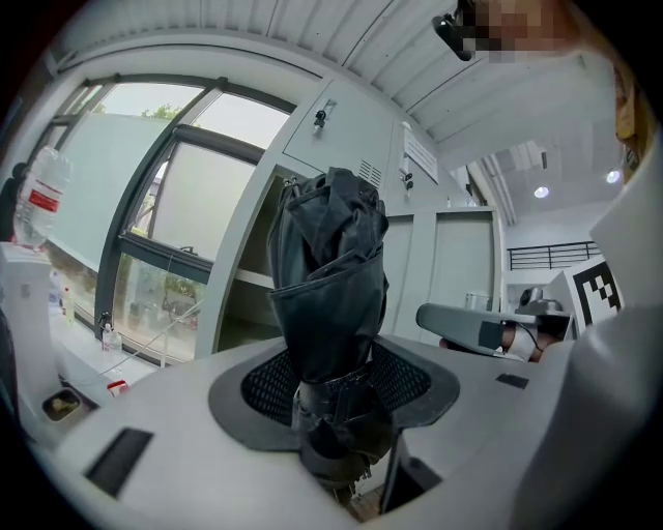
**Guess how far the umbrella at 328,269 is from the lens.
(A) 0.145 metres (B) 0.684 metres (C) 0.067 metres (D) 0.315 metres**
C

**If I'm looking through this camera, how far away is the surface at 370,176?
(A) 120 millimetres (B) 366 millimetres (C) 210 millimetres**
B

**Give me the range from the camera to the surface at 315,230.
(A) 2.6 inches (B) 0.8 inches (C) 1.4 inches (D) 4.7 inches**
A

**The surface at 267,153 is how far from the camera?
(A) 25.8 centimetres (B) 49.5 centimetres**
A

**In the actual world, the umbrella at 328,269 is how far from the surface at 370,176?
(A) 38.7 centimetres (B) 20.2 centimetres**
A

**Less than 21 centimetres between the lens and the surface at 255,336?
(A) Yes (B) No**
B

